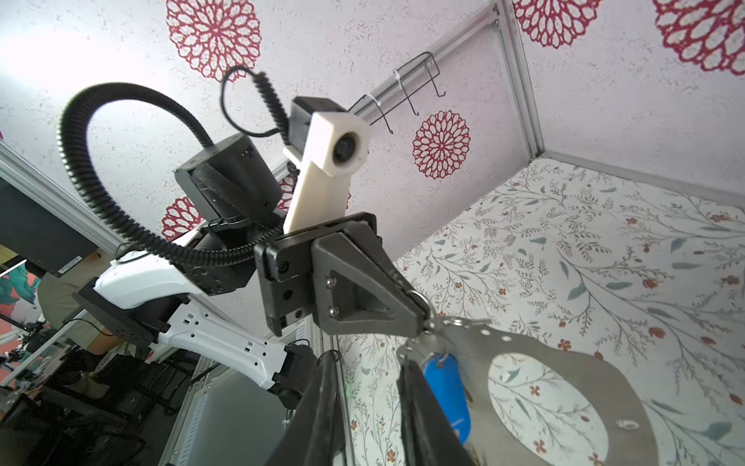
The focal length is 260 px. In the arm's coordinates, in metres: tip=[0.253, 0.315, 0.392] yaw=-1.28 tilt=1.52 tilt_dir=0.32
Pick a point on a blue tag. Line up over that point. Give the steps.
Blue tag: at (443, 377)
Where the gripper would land: below the image
Error right in the image ≈ 0.013 m
Error up in the image ≈ 0.023 m
Image right, in the arm's axes = (cos(yaw), sin(yaw)) = (cos(-1.28), sin(-1.28)) = (0.287, -0.958)
Image up, in the arm's axes = (-sin(yaw), cos(yaw)) = (0.958, 0.287)
Move = error right × image right + error up × image up = 0.013 × (0.287, -0.958) + 0.023 × (0.958, 0.287) = (0.026, -0.006) m
New position = tip + move = (0.253, 0.315) + (0.026, -0.006) = (0.279, 0.309) m
Distance to move = √(0.026² + (-0.006)²) = 0.027 m
Lined up already (within 0.02 m)? 0.027 ≥ 0.02, so no
